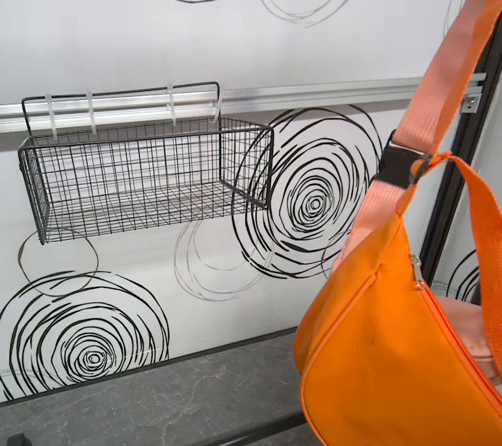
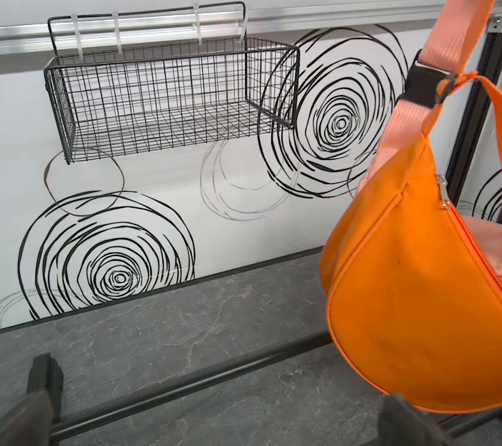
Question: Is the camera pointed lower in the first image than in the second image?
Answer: no

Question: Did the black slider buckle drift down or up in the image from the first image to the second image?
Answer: up

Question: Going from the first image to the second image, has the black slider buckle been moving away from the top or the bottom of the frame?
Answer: the bottom

